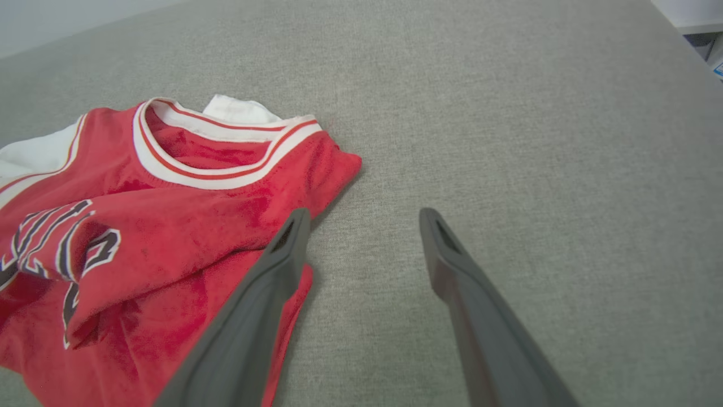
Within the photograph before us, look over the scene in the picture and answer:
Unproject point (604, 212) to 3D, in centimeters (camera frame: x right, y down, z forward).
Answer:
(15.1, 0.8, 16.5)

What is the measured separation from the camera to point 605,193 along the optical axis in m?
0.169

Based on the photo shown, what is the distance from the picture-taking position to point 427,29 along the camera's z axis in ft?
0.796

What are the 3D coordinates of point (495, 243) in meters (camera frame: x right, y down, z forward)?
(0.082, 0.026, 0.166)

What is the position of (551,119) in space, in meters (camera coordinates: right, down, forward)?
(0.136, -0.058, 0.193)

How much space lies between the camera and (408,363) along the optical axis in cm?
15.1

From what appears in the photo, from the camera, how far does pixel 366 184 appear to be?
0.617ft

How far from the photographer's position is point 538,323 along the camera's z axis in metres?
0.149

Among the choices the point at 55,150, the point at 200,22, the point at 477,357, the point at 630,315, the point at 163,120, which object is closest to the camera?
the point at 477,357

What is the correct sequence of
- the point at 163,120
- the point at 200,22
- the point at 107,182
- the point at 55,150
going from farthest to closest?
the point at 200,22 > the point at 55,150 > the point at 163,120 > the point at 107,182

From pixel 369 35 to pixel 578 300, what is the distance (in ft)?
0.834

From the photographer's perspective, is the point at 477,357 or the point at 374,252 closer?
the point at 477,357

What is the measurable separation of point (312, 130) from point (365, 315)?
4.76 inches

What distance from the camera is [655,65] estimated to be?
205 mm

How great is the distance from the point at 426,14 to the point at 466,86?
96 mm

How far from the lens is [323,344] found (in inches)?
6.25

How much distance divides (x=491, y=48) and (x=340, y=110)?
0.452 ft

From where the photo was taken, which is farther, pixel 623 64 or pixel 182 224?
pixel 623 64

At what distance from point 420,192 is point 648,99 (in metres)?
0.187

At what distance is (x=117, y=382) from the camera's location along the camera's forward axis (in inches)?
5.90

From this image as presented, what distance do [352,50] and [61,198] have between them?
251mm

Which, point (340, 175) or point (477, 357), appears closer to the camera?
point (477, 357)

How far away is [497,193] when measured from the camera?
177 mm
